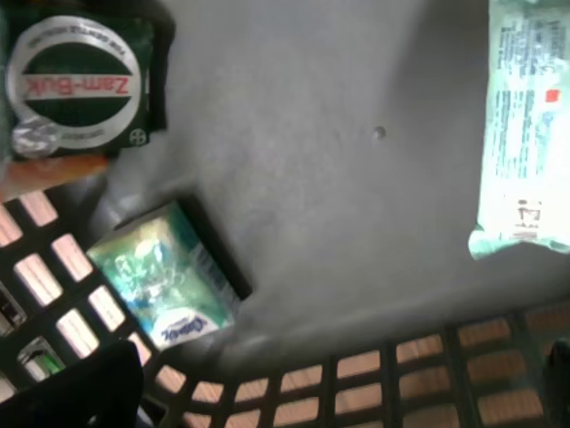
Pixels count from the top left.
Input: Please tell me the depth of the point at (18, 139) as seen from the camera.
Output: roughly 0.184 metres
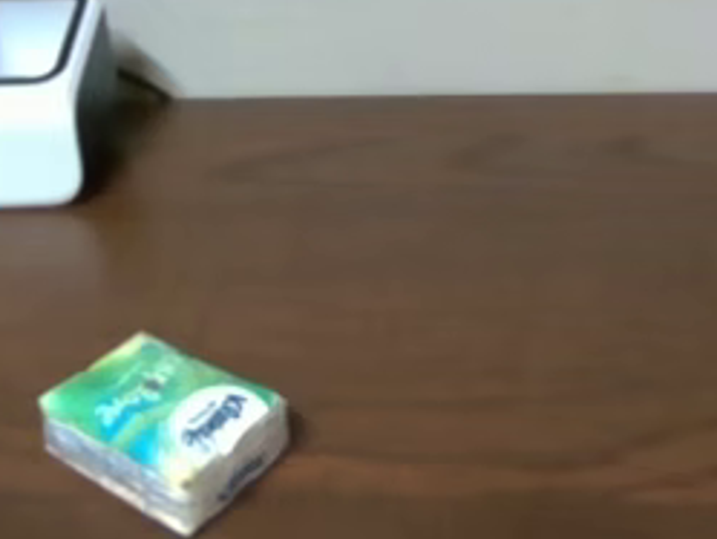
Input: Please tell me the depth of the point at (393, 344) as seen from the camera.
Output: roughly 0.389 metres
